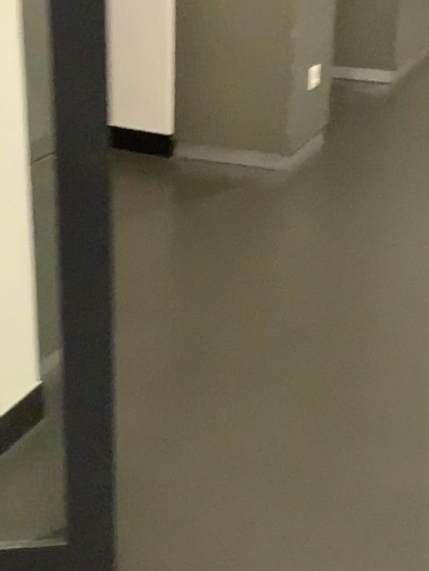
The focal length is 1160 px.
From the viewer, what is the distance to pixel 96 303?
78.3 inches

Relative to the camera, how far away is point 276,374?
3004 mm

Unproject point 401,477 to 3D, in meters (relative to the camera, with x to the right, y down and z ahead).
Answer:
(0.42, 0.43, 2.58)

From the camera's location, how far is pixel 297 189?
4.36 meters

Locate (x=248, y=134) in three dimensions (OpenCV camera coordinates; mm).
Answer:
(135, -589, 4518)

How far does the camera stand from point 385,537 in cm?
238

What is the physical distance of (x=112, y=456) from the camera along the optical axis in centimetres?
261

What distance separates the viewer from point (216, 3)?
4.35 meters

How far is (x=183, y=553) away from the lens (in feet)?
7.61

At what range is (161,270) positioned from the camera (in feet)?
11.9

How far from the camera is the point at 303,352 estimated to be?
3123 mm
